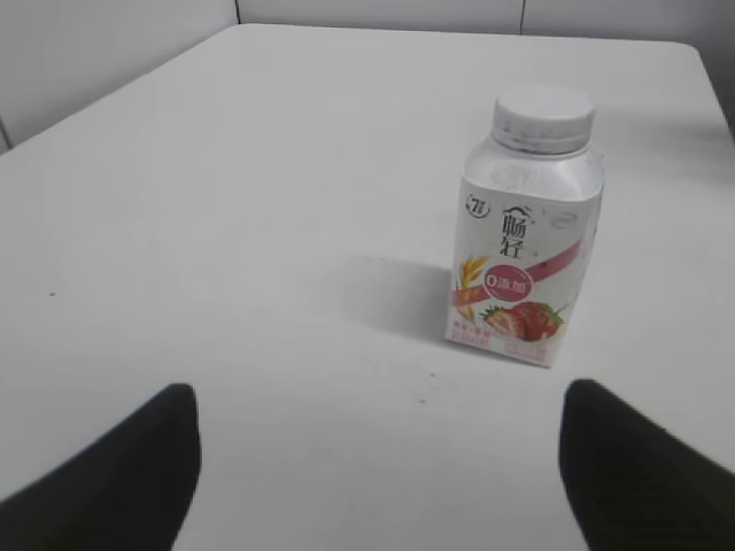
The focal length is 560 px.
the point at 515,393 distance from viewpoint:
26 centimetres
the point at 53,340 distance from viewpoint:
30 centimetres
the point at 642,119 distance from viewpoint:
47 centimetres
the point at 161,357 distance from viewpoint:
29 centimetres
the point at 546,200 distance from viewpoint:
22 centimetres
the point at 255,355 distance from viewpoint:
28 centimetres
